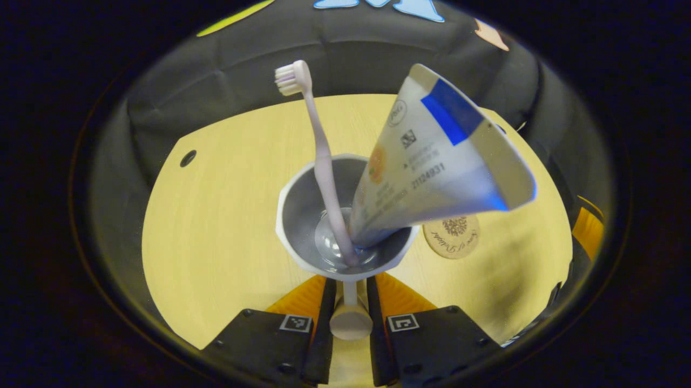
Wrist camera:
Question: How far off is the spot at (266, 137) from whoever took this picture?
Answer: 28.5 cm

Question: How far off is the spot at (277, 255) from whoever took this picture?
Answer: 18.5 cm

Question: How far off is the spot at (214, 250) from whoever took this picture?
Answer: 18.1 cm

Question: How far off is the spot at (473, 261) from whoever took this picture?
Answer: 18.2 cm

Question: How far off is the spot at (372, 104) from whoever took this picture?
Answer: 33.1 cm

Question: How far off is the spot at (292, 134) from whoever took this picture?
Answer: 28.5 cm

